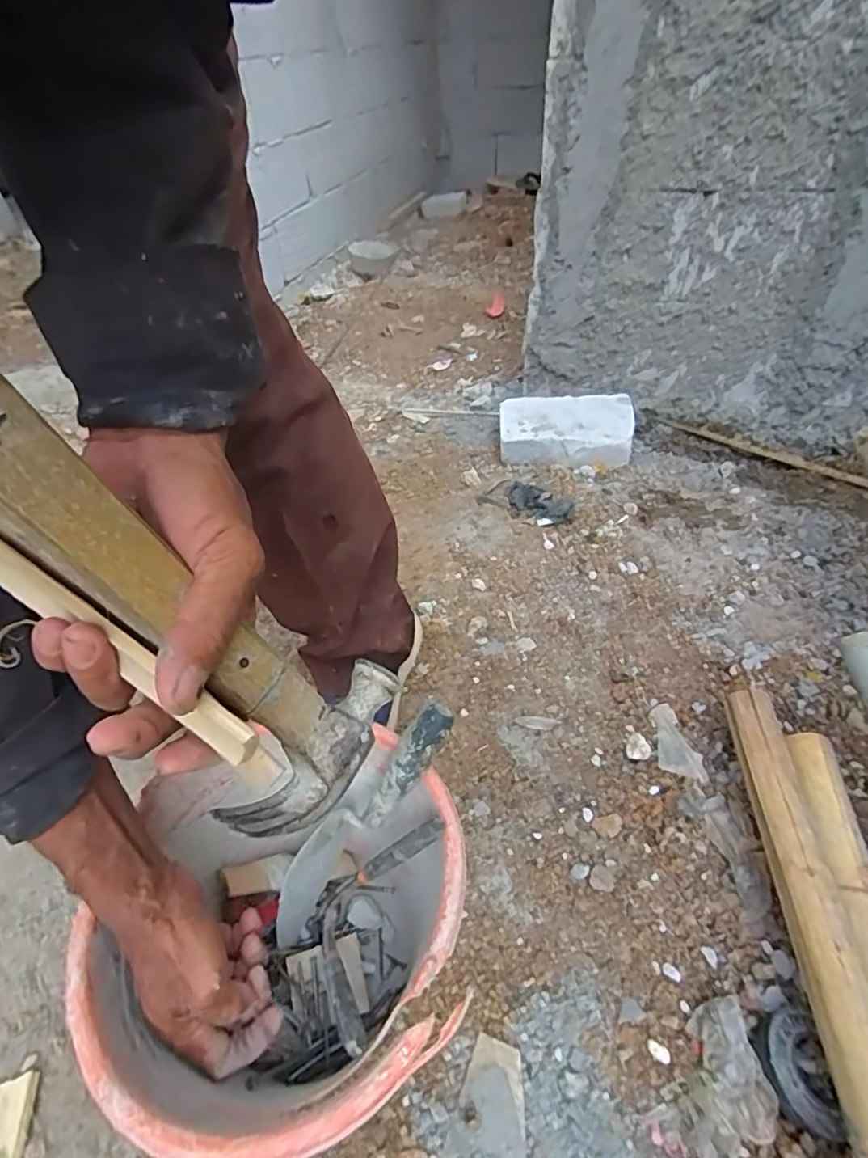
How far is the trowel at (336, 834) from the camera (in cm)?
49.6
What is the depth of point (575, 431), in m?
1.203
